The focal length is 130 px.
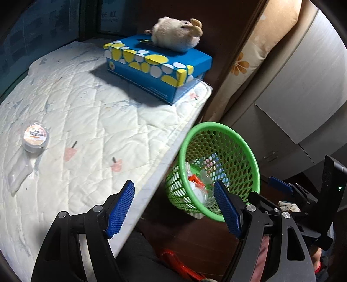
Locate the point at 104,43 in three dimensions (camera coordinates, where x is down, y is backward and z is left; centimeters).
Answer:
(-46.6, -40.0, 30.7)

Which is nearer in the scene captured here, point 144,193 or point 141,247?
point 144,193

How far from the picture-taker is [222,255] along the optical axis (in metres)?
0.64

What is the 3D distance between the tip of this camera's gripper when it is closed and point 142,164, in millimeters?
87

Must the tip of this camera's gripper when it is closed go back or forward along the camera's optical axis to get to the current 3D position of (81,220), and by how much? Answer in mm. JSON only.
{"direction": "back", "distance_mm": 69}

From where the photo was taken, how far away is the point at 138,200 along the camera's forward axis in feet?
0.59

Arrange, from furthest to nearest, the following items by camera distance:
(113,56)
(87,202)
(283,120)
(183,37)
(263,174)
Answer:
(263,174)
(283,120)
(113,56)
(183,37)
(87,202)

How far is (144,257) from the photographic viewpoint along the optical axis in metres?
0.24

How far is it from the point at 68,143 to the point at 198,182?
437 millimetres

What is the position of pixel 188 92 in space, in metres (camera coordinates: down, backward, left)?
(-0.135, -0.307, -0.036)

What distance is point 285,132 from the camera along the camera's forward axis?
0.52m

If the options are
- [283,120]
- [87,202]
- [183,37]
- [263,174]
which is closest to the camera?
[87,202]

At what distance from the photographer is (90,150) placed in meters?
0.19

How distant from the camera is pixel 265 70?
483mm

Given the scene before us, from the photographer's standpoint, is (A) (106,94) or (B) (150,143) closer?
(B) (150,143)

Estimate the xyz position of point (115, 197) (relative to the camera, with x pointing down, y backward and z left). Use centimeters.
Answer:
(3.7, -8.9, 4.3)

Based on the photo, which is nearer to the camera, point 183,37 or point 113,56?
point 183,37

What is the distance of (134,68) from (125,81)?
0.07 m

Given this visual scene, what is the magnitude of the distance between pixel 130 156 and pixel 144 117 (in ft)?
0.28

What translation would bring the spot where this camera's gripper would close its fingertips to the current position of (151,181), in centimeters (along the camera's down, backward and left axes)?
(1.7, -6.9, 3.4)

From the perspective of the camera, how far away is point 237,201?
82mm

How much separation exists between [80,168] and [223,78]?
1.366 feet

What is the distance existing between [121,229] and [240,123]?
0.73 m

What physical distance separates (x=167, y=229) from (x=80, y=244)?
2.121 feet

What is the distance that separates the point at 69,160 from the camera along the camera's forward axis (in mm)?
174

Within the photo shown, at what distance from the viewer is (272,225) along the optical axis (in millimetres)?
62

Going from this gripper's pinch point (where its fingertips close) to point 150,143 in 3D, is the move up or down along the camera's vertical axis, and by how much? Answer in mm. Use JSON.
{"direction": "up", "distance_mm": 42}
